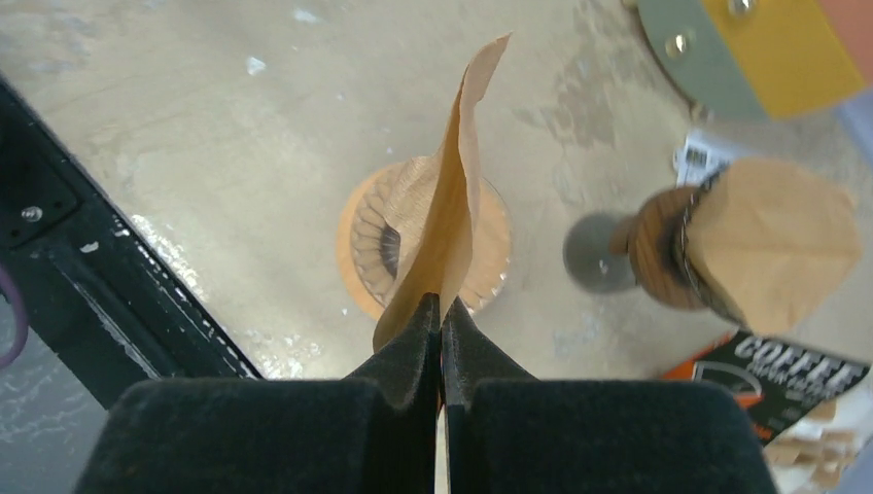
Check whether the brown paper coffee filter at pixel column 774, row 242 measures more than 20 centimeters from side to side. Return a boolean. False
How far back from the lens is the brown paper coffee filter at pixel column 774, row 242 (cm)? No need to be exact. 28
